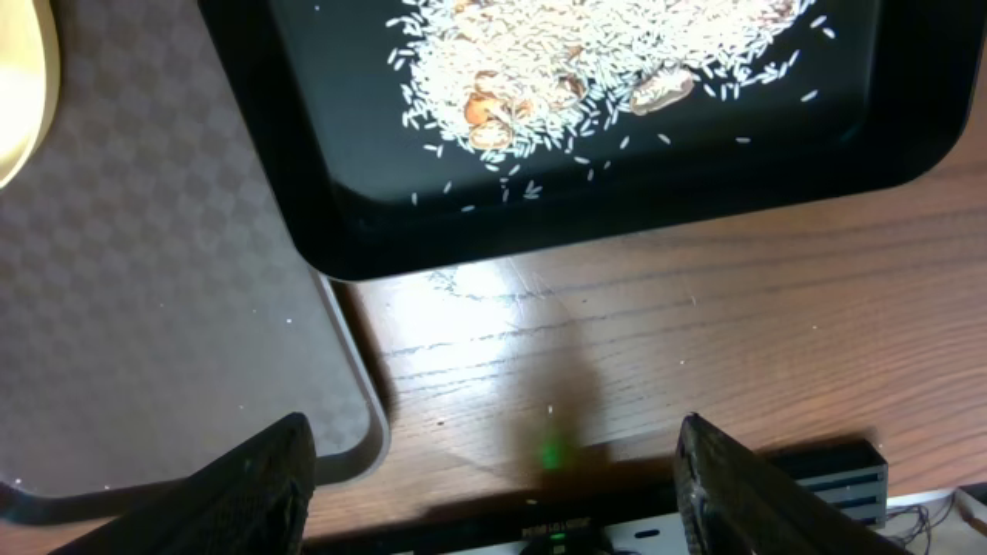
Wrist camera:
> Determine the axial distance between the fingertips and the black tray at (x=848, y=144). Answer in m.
About 0.161 metres along the axis.
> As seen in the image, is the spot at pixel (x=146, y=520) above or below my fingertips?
In the image, the spot at pixel (x=146, y=520) is below the fingertips.
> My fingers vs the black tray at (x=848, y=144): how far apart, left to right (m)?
0.164 metres to the right, more or less.
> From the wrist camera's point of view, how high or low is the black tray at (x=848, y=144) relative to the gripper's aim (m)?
0.031 metres up.
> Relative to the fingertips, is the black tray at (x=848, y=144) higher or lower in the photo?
In the photo, the black tray at (x=848, y=144) appears higher than the fingertips.
